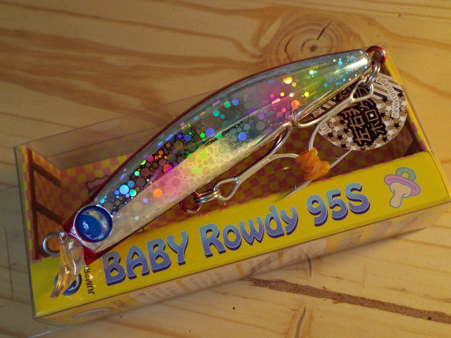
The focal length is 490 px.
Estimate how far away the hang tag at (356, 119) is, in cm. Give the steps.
Endpoints: (318, 134), (404, 94)
Real span ~ 2.6 cm
Span in pixels = sqrt((404 - 318)**2 + (134 - 94)**2) = 95 px
Depth = focal length * real span / span in pixels = 490 * 2.6 / 95 = 13.4 cm
